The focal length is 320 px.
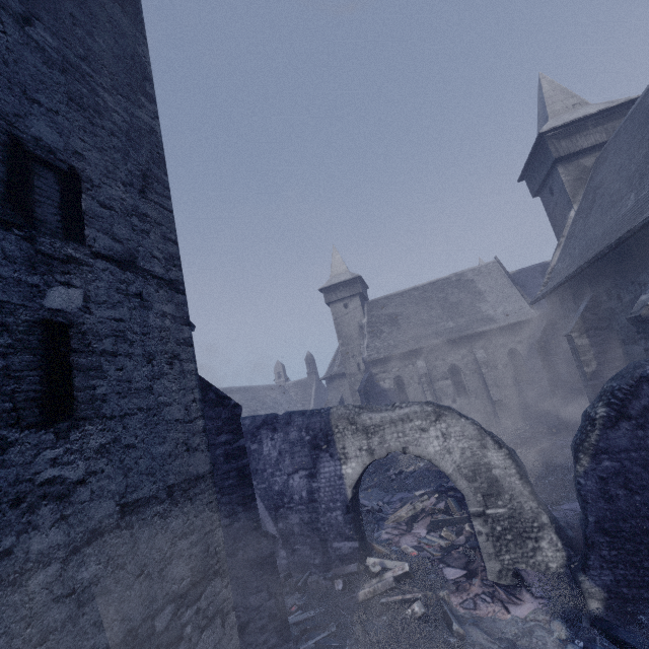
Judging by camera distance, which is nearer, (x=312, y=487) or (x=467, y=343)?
(x=312, y=487)

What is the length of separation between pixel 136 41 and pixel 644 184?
42.0 feet

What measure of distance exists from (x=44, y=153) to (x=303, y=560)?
10.1 m

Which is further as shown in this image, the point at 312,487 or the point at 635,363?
the point at 312,487

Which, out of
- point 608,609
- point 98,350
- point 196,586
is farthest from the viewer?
point 608,609

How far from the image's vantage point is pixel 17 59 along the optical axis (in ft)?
10.1

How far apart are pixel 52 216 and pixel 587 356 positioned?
1520 centimetres

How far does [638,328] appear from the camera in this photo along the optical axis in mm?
8484

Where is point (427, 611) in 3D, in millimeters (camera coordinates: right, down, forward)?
(2008, 5610, 6332)

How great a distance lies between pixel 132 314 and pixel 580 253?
15.7m

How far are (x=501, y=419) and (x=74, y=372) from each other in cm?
2502

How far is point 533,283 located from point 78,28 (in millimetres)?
30066

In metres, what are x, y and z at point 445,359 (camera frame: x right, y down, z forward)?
(9.49, 2.74, 25.42)

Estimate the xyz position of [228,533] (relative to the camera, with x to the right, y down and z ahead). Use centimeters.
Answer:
(-191, 418, 648)

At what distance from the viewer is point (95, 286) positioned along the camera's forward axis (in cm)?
315

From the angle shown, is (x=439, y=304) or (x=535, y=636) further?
(x=439, y=304)

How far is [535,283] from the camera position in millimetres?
26281

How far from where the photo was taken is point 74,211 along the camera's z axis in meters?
3.17

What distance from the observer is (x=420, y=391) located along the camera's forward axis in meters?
25.7

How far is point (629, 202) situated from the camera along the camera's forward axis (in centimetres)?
988

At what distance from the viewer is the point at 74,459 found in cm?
255

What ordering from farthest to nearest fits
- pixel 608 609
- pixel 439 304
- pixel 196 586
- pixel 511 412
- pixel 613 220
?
pixel 439 304 > pixel 511 412 > pixel 613 220 > pixel 608 609 > pixel 196 586

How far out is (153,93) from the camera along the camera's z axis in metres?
5.02
